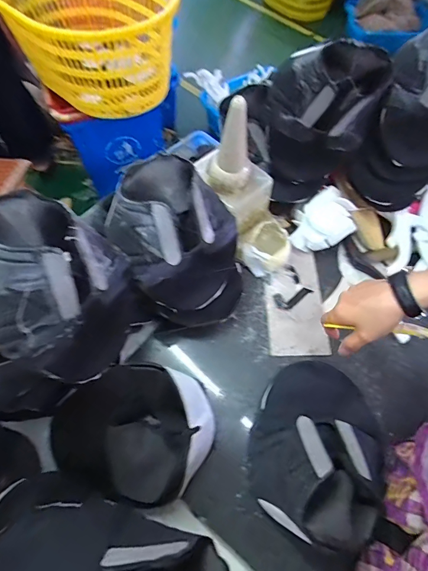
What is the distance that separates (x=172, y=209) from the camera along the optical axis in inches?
17.10

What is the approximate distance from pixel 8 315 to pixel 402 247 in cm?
60.1

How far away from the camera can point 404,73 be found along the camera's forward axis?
475 mm

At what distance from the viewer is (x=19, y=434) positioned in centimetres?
47.7

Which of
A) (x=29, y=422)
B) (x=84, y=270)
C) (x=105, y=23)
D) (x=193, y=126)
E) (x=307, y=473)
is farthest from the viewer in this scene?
(x=193, y=126)

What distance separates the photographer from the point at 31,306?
33.5cm

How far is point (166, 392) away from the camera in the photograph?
0.444m

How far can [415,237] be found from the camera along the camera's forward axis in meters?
0.602

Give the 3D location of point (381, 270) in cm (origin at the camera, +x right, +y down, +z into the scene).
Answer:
(29.1, -2.7, 59.7)

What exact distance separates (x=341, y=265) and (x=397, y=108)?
0.853 ft

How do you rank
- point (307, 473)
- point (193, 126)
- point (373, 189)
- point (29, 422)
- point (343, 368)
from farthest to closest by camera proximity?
point (193, 126), point (373, 189), point (343, 368), point (29, 422), point (307, 473)

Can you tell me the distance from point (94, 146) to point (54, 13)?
1.657ft

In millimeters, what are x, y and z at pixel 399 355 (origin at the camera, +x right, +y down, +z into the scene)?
(288, 107, 540)

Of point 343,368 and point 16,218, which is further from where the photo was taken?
point 343,368

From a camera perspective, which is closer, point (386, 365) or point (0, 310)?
point (0, 310)

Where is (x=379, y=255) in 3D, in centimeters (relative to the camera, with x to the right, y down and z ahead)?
(29.4, -5.3, 60.8)

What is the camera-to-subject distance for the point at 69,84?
1029 millimetres

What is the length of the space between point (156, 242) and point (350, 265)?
0.354 meters

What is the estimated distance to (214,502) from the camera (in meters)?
0.467

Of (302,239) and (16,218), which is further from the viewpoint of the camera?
(302,239)

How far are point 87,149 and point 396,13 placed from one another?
6.756 feet

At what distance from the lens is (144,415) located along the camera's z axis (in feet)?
1.616

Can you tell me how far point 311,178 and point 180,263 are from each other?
0.984 ft
